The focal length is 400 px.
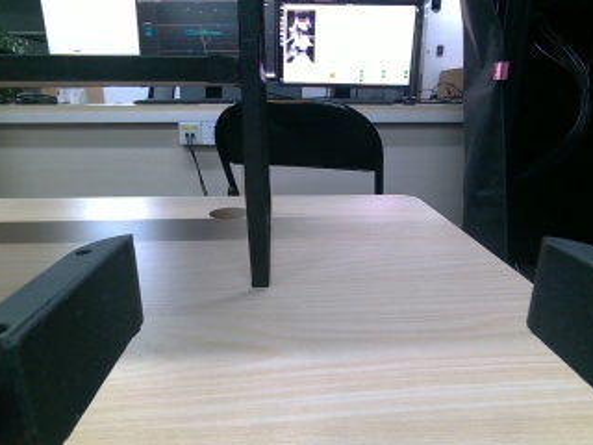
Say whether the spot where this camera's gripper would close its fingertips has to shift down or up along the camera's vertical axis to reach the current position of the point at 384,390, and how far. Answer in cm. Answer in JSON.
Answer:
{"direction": "down", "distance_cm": 8.6}

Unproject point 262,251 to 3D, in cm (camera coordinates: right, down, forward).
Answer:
(-2.9, 2.4, 34.0)

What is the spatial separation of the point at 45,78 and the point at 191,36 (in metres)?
1.648

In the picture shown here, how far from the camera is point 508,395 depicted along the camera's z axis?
218mm

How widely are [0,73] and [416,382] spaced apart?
345mm

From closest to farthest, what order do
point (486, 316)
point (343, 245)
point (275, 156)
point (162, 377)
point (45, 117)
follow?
point (162, 377) < point (486, 316) < point (343, 245) < point (275, 156) < point (45, 117)

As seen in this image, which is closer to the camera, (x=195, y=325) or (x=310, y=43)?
(x=195, y=325)

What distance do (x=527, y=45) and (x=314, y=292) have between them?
1238mm

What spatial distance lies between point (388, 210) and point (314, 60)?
1.410 meters

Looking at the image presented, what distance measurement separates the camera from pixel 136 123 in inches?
60.26

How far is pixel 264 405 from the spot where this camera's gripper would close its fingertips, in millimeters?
136

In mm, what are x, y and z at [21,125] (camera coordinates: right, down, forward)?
(-1028, -364, 1498)

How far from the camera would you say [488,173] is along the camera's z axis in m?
1.285

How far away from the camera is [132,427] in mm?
195

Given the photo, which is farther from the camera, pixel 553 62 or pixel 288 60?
pixel 288 60

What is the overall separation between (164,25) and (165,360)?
183.2 cm

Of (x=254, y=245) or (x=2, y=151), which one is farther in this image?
(x=2, y=151)

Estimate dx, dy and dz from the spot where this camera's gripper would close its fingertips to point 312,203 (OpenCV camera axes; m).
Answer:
(0.015, -0.036, 0.499)

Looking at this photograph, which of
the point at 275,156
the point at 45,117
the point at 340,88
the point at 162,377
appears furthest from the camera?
the point at 340,88

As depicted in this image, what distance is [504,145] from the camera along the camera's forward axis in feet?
4.072

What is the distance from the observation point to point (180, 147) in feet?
5.157

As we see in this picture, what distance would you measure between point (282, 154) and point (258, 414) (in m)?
0.841

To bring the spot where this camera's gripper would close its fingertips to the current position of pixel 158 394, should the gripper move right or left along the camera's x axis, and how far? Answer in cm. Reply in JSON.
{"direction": "left", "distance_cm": 8.4}

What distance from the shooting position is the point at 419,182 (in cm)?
156.3

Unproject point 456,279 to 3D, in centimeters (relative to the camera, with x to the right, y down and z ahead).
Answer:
(14.2, 5.0, 35.6)

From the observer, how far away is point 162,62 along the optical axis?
300 millimetres

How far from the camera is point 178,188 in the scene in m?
1.619
